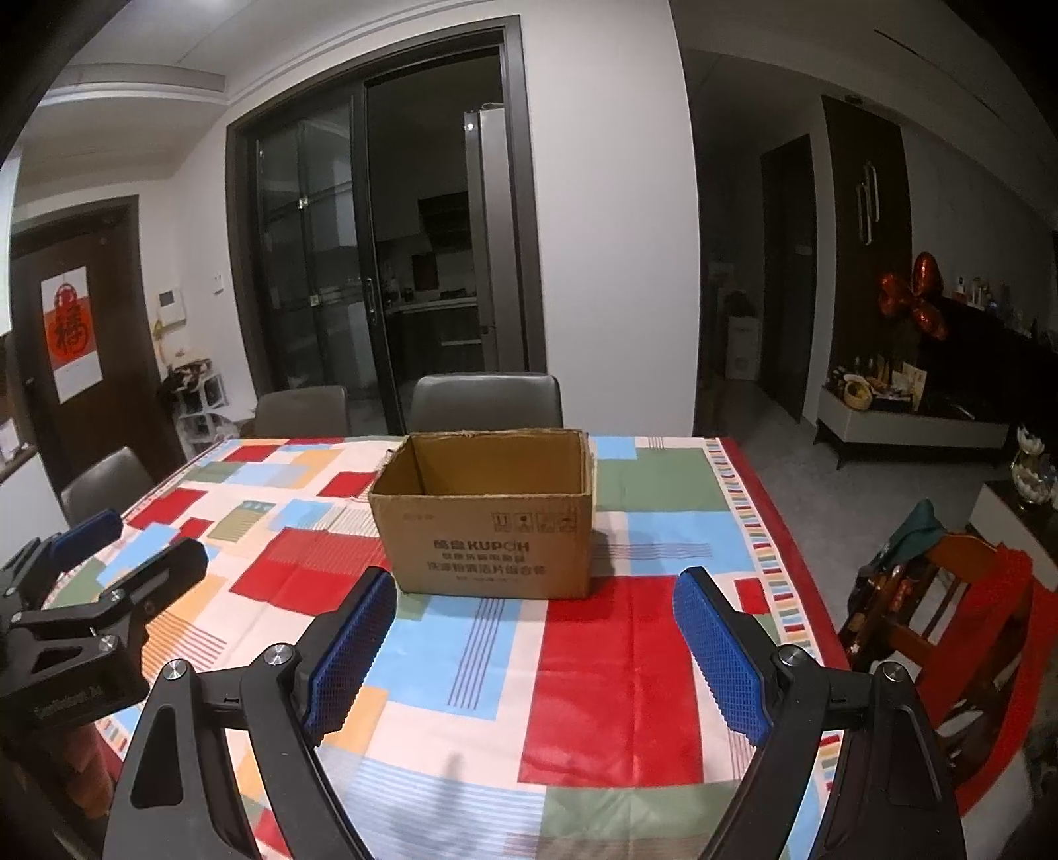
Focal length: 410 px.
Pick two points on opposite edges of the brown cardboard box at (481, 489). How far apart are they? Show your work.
Actual size ≈ 20.6 cm
Edge pixels: (481, 432), (481, 596)
Size in pixels = 596 − 432 = 164 px
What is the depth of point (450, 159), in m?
2.92
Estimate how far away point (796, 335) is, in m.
2.51
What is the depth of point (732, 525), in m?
0.54
